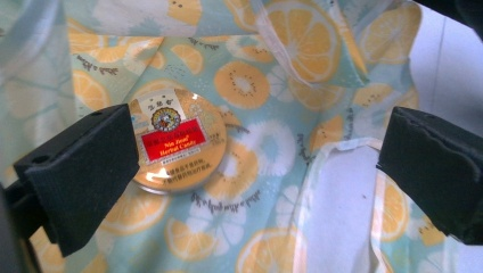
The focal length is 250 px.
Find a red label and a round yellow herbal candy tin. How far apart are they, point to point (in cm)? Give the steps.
Red label: at (165, 143), depth ~ 15.3 cm
Round yellow herbal candy tin: at (180, 130), depth ~ 15.9 cm
Gap in the image plane ~ 1.2 cm
Depth gap = 15.9 - 15.3 = 0.6 cm
Straight-line distance = sqrt(gap in the image plane**2 + depth gap**2) = sqrt(1.2**2 + 0.6**2) = 1.3 cm
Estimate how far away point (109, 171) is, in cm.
7.3
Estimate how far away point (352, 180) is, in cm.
19.5
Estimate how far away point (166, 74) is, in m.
0.20
